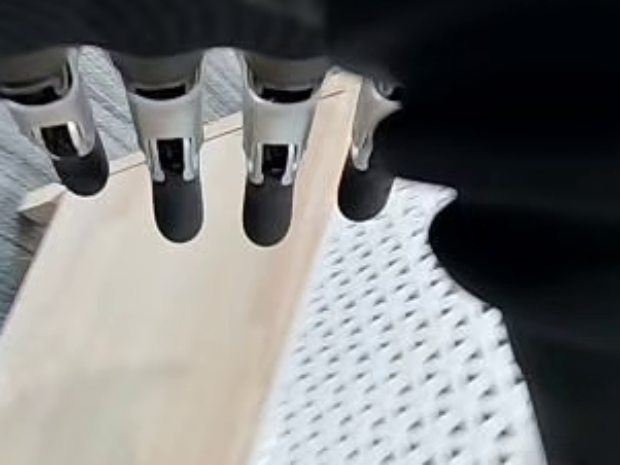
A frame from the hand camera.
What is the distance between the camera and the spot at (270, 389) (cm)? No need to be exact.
29 cm
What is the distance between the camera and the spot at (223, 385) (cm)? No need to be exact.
31 cm
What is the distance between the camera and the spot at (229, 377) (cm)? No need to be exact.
31 cm
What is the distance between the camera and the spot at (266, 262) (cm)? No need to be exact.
34 cm
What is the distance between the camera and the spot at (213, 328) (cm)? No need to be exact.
33 cm
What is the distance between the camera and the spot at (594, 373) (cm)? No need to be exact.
6 cm
